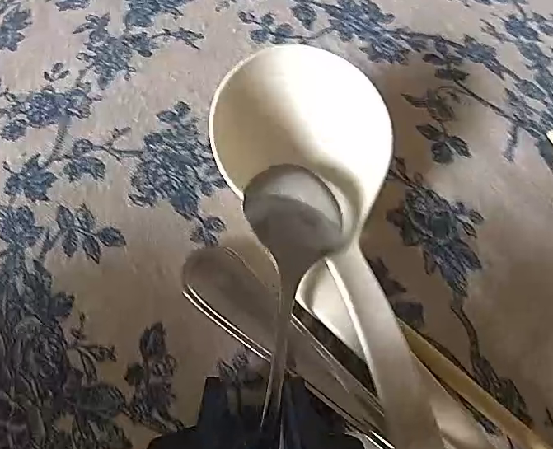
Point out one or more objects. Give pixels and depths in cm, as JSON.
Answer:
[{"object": "large white spoon", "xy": [298, 119], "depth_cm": 15.9}, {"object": "blue floral cloth", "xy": [10, 119], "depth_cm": 17.9}, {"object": "small metal spoon", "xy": [288, 210], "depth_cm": 14.5}]

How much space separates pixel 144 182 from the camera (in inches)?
6.42

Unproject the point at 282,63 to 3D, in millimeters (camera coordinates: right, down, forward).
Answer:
(2, -52, 157)

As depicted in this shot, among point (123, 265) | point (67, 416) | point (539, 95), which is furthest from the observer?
point (539, 95)

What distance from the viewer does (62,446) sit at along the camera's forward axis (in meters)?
0.118

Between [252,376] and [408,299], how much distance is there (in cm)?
5.1

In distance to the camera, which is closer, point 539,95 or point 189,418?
point 189,418

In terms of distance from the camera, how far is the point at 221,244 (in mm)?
152

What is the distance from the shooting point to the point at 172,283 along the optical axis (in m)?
0.144

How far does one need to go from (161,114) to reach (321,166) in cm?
6.4

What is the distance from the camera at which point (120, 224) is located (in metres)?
0.154

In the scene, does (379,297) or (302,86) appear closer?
(379,297)

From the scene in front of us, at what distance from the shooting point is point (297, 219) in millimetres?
144

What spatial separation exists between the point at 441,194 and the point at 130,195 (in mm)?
103

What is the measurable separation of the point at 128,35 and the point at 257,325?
14.2 cm

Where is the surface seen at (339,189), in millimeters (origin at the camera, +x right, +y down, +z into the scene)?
(19, -10, 152)

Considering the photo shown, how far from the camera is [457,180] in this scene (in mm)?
168

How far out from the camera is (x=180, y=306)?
0.141m
